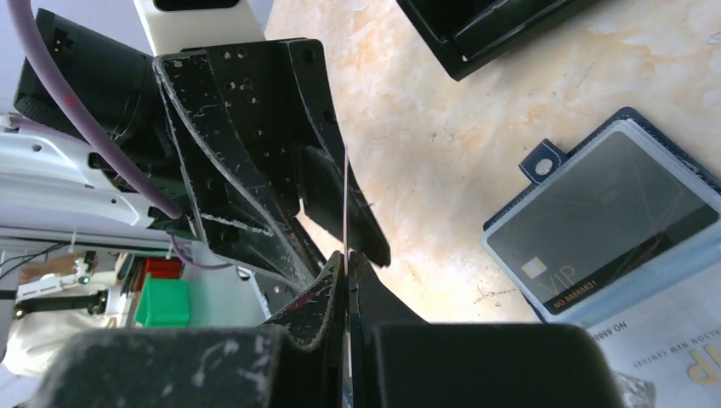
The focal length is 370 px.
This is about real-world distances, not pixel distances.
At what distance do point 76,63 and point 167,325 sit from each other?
672 mm

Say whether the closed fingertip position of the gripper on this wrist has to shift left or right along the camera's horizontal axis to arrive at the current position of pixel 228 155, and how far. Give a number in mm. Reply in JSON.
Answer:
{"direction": "left", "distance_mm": 54}

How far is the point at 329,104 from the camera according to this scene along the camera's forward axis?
0.635ft

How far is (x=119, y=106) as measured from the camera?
8.34 inches

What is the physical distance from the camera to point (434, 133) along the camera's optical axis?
29.9cm

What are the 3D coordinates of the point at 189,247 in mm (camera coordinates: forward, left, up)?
(801, 375, -91)

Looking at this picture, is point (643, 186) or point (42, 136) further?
point (42, 136)

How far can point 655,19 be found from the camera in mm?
186

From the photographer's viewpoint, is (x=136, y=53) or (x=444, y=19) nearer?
(x=136, y=53)

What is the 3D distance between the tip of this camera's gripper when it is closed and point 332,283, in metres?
0.044

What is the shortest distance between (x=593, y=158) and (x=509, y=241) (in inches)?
2.34

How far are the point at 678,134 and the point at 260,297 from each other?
470mm

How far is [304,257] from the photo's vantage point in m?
0.153

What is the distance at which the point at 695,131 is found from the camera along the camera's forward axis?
16.8 cm

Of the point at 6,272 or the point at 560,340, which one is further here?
the point at 6,272

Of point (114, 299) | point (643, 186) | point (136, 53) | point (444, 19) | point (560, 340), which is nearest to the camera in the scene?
point (560, 340)

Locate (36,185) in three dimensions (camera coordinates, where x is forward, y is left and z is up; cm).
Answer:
(35.7, 31.9, 2.0)

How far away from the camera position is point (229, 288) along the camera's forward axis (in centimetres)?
60.5

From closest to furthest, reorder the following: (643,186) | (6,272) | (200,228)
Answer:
(643,186) < (200,228) < (6,272)

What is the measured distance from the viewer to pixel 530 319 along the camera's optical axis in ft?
0.705

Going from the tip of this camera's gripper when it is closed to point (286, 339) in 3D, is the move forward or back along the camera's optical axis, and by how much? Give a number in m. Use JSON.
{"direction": "back", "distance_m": 0.113}

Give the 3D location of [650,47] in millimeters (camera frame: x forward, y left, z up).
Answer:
(187, -149, 82)

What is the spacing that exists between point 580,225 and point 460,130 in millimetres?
123

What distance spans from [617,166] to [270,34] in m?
0.619

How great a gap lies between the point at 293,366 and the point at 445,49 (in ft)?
0.789

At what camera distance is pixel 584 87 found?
0.689 feet

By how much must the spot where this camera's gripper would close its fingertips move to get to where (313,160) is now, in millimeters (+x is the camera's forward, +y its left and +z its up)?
(45, 21, 45)
